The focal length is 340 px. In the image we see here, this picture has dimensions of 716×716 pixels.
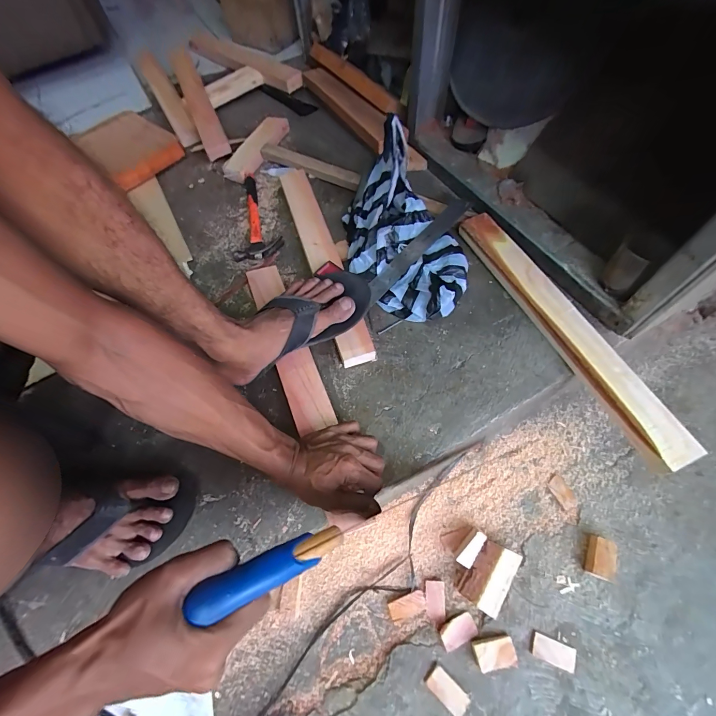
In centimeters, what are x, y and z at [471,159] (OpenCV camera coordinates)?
(24.0, -42.3, 71.8)

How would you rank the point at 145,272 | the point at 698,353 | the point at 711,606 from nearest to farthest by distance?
the point at 145,272 → the point at 711,606 → the point at 698,353

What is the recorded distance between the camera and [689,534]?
53.1 cm

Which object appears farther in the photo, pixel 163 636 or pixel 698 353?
pixel 698 353

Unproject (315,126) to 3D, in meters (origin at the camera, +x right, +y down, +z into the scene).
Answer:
(-0.109, -0.597, 0.871)

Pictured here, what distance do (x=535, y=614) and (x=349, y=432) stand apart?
1.288 ft

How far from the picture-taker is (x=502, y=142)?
0.671 m

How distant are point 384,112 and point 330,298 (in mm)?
555

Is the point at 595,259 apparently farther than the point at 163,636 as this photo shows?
Yes

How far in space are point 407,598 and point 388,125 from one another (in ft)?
2.485

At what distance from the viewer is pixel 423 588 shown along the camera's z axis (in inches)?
20.46

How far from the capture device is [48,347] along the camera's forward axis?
24.2 centimetres

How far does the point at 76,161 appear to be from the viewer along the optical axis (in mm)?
267

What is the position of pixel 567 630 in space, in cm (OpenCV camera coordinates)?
(30.4, 39.7, 49.1)

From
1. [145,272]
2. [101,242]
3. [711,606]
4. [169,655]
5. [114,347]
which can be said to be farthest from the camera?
[711,606]

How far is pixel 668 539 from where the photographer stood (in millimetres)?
530

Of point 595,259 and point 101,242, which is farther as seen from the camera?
point 595,259

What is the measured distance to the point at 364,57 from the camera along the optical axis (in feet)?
2.886

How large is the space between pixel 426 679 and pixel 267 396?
461mm

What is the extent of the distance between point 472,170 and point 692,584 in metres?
0.804

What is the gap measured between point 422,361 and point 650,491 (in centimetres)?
43.6

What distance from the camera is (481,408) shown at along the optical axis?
1.668 ft

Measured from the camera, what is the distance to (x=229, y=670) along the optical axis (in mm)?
488
